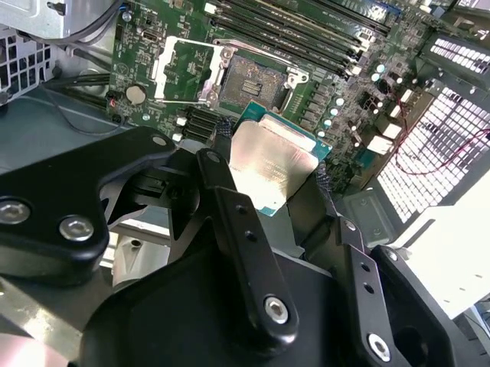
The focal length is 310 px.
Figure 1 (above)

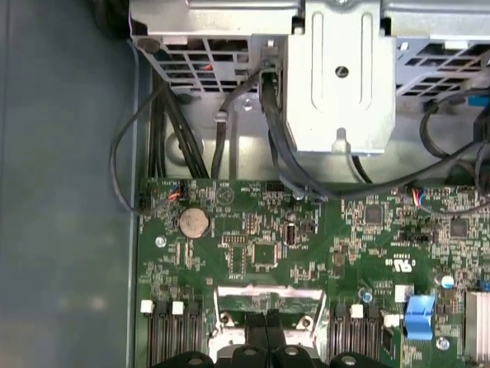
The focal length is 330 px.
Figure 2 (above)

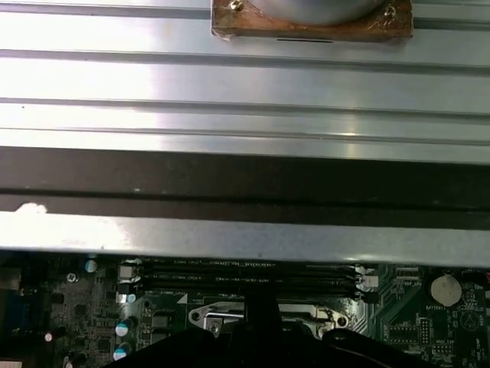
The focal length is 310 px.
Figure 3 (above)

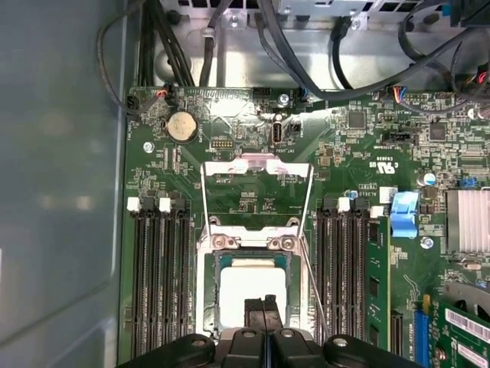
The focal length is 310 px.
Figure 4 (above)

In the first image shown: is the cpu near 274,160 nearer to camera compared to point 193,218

no

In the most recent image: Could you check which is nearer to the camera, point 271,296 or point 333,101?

point 271,296

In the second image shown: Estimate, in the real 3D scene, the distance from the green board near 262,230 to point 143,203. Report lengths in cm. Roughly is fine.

8

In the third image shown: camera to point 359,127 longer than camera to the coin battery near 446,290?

yes

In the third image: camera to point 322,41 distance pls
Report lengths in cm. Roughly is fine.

24

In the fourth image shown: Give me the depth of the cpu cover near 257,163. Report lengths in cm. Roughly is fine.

16

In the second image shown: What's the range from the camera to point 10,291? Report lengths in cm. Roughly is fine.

11

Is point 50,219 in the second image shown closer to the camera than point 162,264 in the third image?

yes

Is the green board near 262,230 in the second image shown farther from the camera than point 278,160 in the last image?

yes

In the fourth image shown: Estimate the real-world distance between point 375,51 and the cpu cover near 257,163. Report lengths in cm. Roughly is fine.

15

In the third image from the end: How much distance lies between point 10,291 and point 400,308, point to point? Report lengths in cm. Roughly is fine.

22

